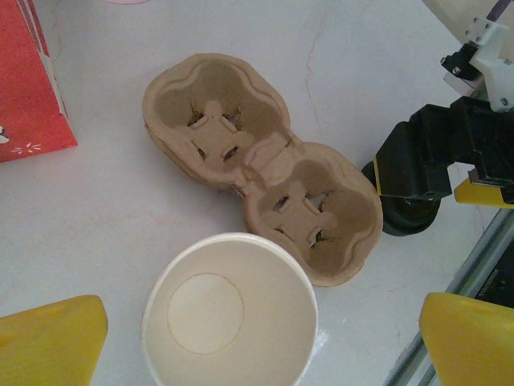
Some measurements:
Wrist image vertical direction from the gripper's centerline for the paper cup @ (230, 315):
down
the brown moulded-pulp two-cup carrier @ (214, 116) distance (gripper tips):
23.2cm
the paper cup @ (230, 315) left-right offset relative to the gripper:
2.4cm to the left
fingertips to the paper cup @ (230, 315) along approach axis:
12.0cm
